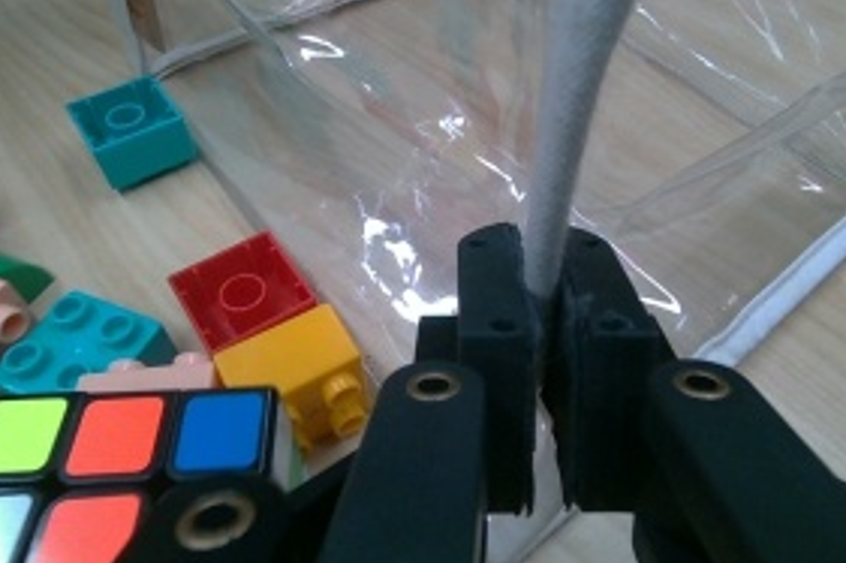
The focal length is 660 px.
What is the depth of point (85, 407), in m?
0.132
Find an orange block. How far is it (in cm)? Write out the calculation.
Position in the image: (299, 359)
Edge pixels: (274, 329), (323, 439)
Apparent size = sqrt((323 - 274)^2 + (439 - 329)^2) = 120 px
True size: about 3.1 cm
Depth = focal length * true size / apparent size = 660 * 3.1 / 120 = 17.1 cm
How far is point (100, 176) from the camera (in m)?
0.244
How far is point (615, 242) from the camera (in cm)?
23.1
